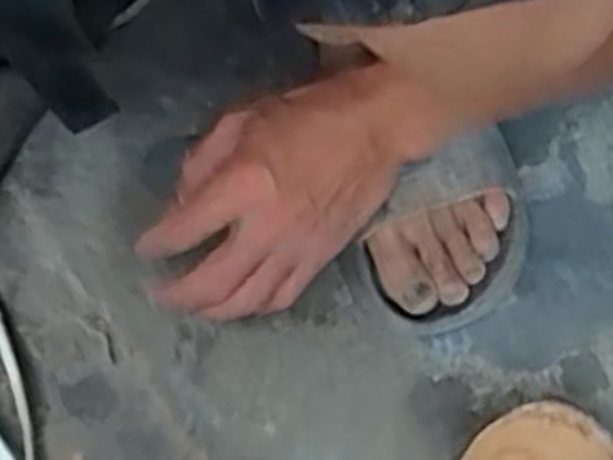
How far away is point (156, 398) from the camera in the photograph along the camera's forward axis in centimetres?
58.3

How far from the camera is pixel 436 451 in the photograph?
1.784 ft

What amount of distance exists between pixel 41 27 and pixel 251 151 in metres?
0.110

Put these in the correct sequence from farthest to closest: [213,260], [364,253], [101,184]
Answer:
1. [101,184]
2. [364,253]
3. [213,260]

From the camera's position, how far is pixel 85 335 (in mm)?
602

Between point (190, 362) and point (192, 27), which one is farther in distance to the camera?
point (192, 27)

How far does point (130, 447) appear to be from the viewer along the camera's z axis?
22.64 inches

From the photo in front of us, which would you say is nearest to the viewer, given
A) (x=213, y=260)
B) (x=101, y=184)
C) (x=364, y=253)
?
(x=213, y=260)

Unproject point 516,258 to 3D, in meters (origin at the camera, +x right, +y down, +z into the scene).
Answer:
(0.124, 0.016, 0.571)

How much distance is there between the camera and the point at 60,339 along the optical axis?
1.980 ft

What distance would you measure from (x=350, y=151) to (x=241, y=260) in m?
0.080

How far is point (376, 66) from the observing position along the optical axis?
49.6 centimetres

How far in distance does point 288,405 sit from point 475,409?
0.354 feet

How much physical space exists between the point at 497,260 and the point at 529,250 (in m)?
0.038

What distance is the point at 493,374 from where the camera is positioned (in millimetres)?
559

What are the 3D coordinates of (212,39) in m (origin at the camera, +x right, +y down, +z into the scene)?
(-0.062, -0.128, 0.690)

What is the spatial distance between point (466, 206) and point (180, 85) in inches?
8.45

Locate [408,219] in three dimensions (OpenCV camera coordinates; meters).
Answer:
(0.059, -0.006, 0.567)

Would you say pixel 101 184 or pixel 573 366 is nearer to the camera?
pixel 573 366

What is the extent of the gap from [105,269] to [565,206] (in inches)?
11.20

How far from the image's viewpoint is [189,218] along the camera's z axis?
519 millimetres

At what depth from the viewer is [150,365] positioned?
58.5 centimetres
